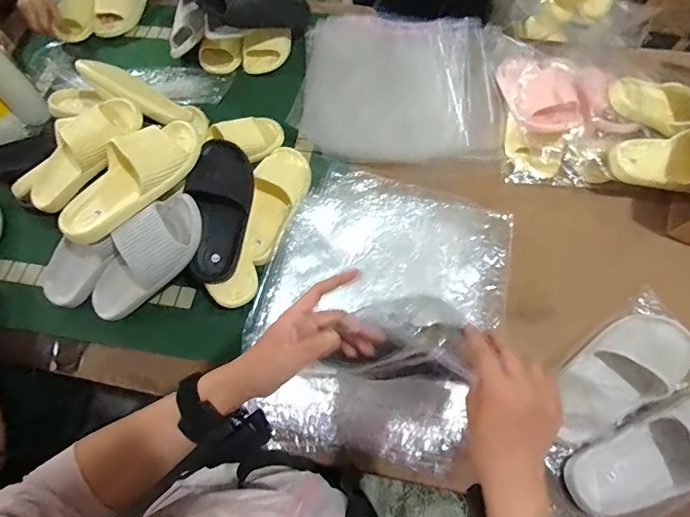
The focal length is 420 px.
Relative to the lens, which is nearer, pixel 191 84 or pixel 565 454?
pixel 565 454

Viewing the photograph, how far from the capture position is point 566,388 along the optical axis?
66.3 cm

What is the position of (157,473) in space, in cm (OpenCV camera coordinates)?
(-17.3, 19.9, 38.8)

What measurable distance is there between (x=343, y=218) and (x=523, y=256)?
0.323 m

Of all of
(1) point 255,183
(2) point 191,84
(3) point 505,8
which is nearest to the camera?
(1) point 255,183

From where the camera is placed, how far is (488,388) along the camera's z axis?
0.355 meters

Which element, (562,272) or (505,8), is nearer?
(562,272)

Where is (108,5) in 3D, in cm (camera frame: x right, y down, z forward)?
(-56.7, -60.5, 100.7)

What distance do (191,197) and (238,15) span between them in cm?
43.8

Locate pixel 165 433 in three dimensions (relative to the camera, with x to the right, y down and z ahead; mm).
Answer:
(-162, 158, 380)

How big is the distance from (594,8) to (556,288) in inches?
21.44

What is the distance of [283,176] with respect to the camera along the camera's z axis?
797 millimetres

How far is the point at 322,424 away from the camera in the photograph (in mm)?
650

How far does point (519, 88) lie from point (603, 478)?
2.143ft

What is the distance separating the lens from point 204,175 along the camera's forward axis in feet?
2.321

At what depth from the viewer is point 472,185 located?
793mm

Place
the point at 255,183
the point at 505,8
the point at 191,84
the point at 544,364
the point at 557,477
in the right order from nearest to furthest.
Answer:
1. the point at 557,477
2. the point at 544,364
3. the point at 255,183
4. the point at 191,84
5. the point at 505,8

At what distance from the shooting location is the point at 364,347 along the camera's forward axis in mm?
415

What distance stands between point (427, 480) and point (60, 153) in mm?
804

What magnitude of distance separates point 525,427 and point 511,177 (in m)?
0.587

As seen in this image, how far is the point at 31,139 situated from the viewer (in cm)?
84.8

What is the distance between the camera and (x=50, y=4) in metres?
0.969

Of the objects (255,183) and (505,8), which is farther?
(505,8)
